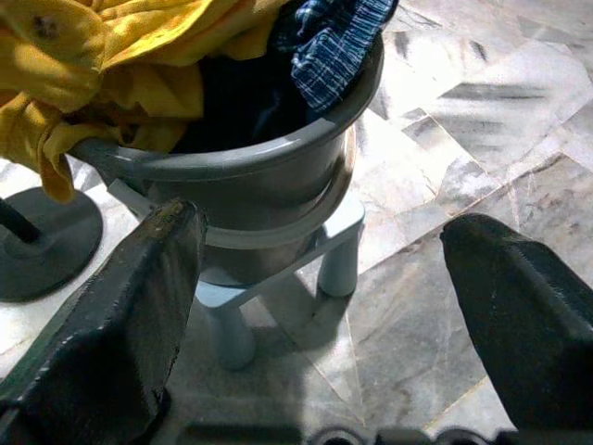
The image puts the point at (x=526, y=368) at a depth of 7.0 cm.
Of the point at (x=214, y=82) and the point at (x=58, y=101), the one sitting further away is the point at (x=214, y=82).
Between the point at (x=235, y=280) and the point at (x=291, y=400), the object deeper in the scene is the point at (x=291, y=400).
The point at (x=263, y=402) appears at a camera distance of 65.4 cm.
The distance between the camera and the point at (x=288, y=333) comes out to 71.6 cm.
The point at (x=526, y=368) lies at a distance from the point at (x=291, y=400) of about 65.3 cm.
